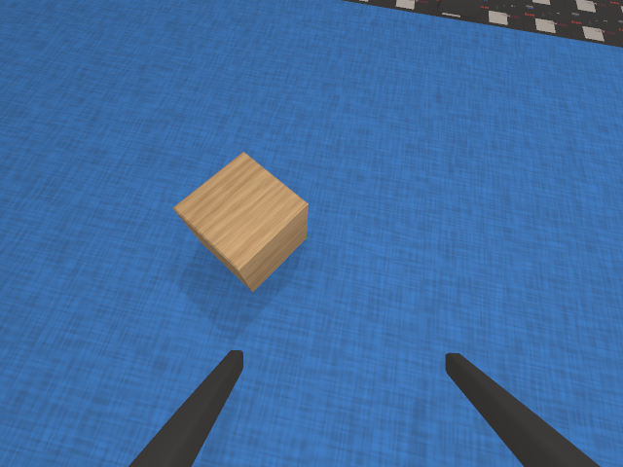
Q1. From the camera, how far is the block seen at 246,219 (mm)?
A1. 144mm

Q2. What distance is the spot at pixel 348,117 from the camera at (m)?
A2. 0.235m

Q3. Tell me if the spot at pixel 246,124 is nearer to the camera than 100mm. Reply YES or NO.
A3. NO

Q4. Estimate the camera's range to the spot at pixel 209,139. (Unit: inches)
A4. 8.7in

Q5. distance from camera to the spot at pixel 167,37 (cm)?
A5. 26.4cm

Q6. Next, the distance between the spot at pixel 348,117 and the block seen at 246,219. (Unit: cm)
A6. 13.9cm

